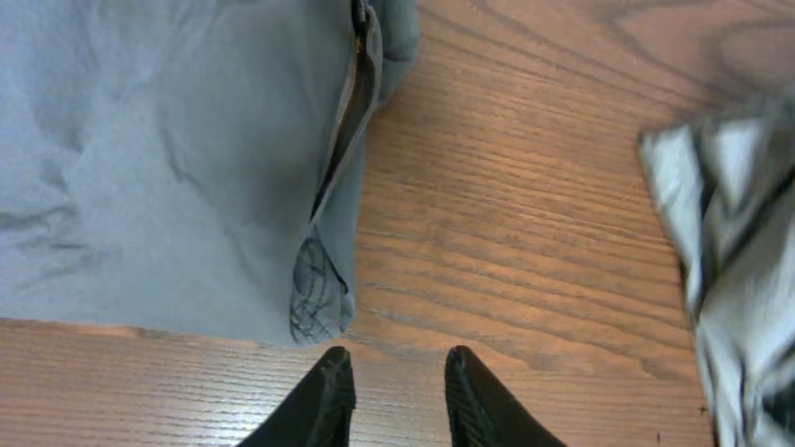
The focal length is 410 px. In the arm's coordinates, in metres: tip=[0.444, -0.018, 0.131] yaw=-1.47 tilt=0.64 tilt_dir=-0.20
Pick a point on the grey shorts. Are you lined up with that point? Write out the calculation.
Grey shorts: at (163, 163)
Spot straight below the gripper: (350, 321)
Gap right in the picture ≈ -0.080 m
Gap up in the picture ≈ 0.065 m
Picture right, in the arm's axes = (cos(yaw), sin(yaw)) = (cos(-1.47), sin(-1.47)) = (0.101, -0.995)
Picture up, in the arm's axes = (-sin(yaw), cos(yaw)) = (0.995, 0.101)
Move = gap right × picture right + gap up × picture up = -0.080 × (0.101, -0.995) + 0.065 × (0.995, 0.101) = (0.057, 0.086) m
New position = tip + move = (0.444, -0.018) + (0.057, 0.086) = (0.501, 0.068) m
Length of the move = √(0.057² + 0.086²) = 0.103 m
Lined up (within 0.02 m)? 0.103 ≥ 0.02, so no
